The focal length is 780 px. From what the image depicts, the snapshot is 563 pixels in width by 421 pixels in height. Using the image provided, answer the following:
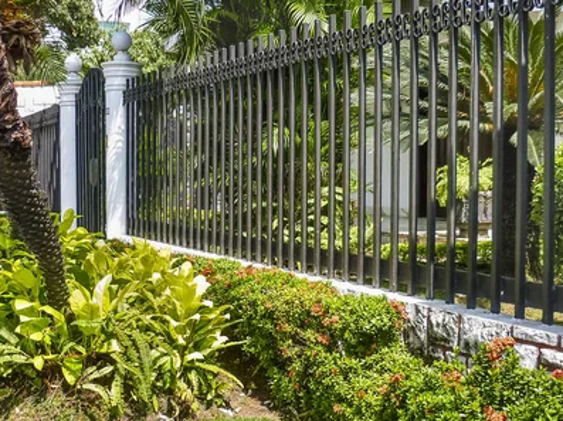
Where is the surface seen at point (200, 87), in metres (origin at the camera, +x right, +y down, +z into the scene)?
(-0.77, -1.18, 7.43)

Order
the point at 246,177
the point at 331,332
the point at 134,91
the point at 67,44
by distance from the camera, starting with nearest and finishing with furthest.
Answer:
the point at 331,332, the point at 246,177, the point at 134,91, the point at 67,44

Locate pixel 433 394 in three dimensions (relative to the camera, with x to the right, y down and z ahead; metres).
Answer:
(0.73, 0.89, 3.83)

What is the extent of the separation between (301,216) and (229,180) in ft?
4.23

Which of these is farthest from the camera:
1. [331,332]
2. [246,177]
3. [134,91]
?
[134,91]

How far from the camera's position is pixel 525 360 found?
4.03 meters

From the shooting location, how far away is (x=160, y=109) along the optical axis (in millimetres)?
8205

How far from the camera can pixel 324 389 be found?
178 inches

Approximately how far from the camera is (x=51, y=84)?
14.2m

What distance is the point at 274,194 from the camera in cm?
697

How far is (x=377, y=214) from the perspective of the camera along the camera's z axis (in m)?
5.32

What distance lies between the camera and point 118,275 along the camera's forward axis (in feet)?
19.3

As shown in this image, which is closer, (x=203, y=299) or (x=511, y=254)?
(x=203, y=299)

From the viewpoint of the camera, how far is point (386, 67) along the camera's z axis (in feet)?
22.5

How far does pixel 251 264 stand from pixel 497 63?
9.71ft

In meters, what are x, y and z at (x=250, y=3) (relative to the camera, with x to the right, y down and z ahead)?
(-0.51, -3.37, 12.69)

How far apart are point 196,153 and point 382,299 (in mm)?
3288

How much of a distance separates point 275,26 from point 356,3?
1.67 meters

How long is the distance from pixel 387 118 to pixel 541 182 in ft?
8.43

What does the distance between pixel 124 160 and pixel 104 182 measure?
0.51 meters

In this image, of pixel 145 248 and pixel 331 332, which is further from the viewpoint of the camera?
pixel 145 248

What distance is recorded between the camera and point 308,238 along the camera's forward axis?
6328 mm

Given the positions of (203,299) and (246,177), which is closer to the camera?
(203,299)
